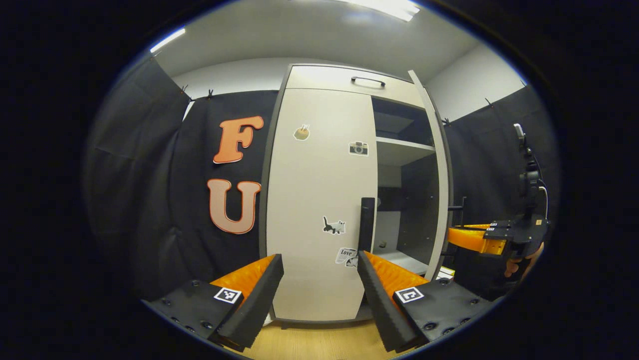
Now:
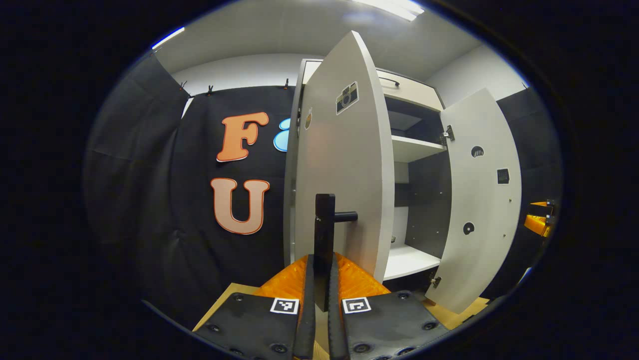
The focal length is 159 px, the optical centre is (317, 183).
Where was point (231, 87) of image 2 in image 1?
[230, 91]
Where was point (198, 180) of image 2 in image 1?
[196, 180]
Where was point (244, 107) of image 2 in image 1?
[241, 111]
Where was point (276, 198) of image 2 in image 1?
hidden
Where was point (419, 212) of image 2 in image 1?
[410, 217]
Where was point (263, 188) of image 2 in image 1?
[255, 189]
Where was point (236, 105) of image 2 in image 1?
[234, 109]
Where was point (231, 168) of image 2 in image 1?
[226, 169]
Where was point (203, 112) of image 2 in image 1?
[203, 115]
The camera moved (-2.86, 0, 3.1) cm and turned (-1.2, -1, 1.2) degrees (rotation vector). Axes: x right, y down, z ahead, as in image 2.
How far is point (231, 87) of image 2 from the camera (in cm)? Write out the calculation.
In image 1: (230, 91)
Lens distortion: too large to triangulate
Depth by eye ≈ 75.8 cm
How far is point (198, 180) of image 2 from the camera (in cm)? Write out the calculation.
In image 1: (196, 180)
Lens distortion: too large to triangulate
Depth by eye ≈ 66.8 cm
